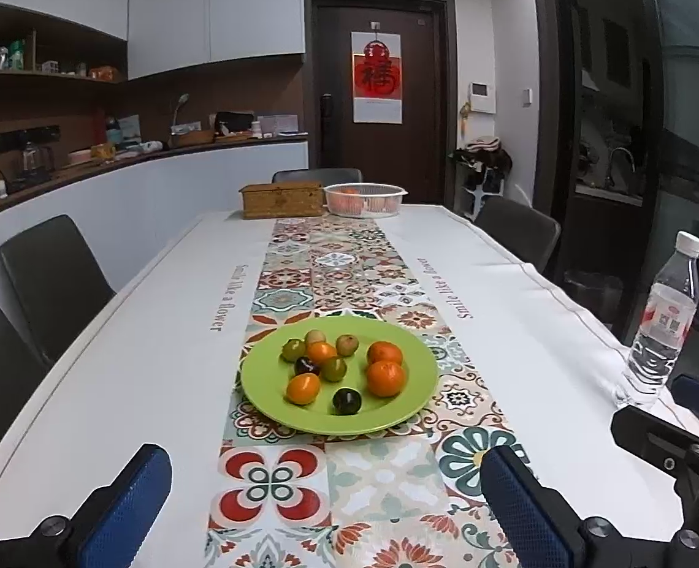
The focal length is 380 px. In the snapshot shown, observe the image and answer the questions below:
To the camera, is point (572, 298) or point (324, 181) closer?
point (324, 181)

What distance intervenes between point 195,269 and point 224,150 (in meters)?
1.404

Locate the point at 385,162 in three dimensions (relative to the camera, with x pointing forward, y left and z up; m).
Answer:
(2.503, -0.251, 0.839)

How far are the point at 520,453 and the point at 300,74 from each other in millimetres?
2303

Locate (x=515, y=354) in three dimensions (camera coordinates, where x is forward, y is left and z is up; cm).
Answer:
(46.7, -22.4, -8.8)

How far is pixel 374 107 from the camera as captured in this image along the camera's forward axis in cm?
235.7

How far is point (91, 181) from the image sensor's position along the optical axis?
1223mm

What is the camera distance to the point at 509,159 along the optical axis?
6.993 ft

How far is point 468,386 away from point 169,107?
236.2 centimetres

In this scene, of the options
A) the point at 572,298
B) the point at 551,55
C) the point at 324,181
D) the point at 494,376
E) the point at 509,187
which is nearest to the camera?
the point at 494,376

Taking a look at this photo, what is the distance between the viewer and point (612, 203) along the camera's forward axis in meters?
1.966

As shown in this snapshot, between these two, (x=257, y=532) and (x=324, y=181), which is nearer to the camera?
(x=257, y=532)

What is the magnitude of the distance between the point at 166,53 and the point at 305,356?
206.6cm

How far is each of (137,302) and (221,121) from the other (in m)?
1.797

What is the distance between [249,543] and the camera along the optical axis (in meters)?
0.223

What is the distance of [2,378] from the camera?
0.537 m

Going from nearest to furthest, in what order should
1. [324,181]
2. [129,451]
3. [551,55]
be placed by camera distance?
[129,451] < [324,181] < [551,55]

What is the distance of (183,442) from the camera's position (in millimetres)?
317

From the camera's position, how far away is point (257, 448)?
0.315m

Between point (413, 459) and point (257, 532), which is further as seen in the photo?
point (413, 459)

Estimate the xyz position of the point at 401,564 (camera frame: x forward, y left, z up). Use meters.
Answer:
(0.211, -0.041, -0.195)

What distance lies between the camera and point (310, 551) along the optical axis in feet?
0.726

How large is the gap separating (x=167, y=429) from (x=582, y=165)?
8.363 ft
